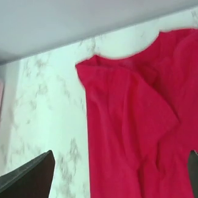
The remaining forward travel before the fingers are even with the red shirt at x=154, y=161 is 13.5 cm.
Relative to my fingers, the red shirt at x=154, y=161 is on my right.
